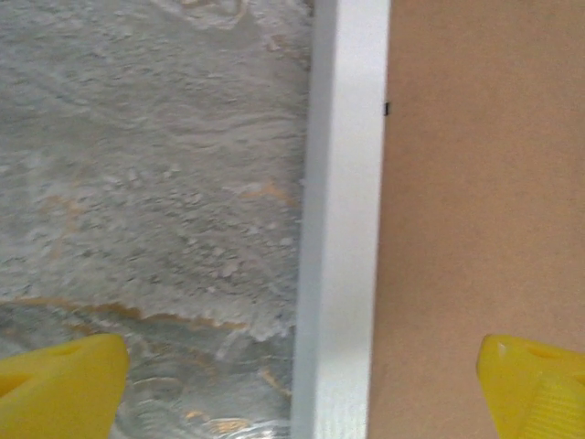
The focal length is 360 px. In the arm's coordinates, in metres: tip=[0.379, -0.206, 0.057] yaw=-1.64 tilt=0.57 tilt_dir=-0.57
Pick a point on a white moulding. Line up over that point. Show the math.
White moulding: pixel (350, 27)
Spot straight below the gripper: (270, 321)
Error right in the image ≈ 0.020 m
Error up in the image ≈ 0.097 m
Image right, in the arm's axes = (cos(yaw), sin(yaw)) = (cos(-1.64), sin(-1.64)) = (-0.069, -0.998)
Image up, in the arm's axes = (-sin(yaw), cos(yaw)) = (0.998, -0.069)
Move = error right · image right + error up · image up = 0.020 · (-0.069, -0.998) + 0.097 · (0.998, -0.069) = (0.095, -0.027) m
Goal = tip + move = (0.379, -0.206) + (0.095, -0.027) = (0.474, -0.233) m
Distance to move = √(0.095² + (-0.027)²) = 0.099 m
Already lined up (within 0.02 m)? 0.099 ≥ 0.02, so no
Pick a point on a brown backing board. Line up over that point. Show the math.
Brown backing board: pixel (482, 237)
Spot straight below the gripper: (270, 321)
Error right in the image ≈ 0.095 m
Error up in the image ≈ 0.030 m
Image right, in the arm's axes = (cos(yaw), sin(yaw)) = (cos(-1.64), sin(-1.64)) = (-0.069, -0.998)
Image up, in the arm's axes = (-sin(yaw), cos(yaw)) = (0.998, -0.069)
Move = error right · image right + error up · image up = 0.095 · (-0.069, -0.998) + 0.030 · (0.998, -0.069) = (0.023, -0.097) m
Goal = tip + move = (0.379, -0.206) + (0.023, -0.097) = (0.402, -0.303) m
Distance to move = √(0.023² + (-0.097)²) = 0.100 m
Already lined up (within 0.02 m)? 0.100 ≥ 0.02, so no
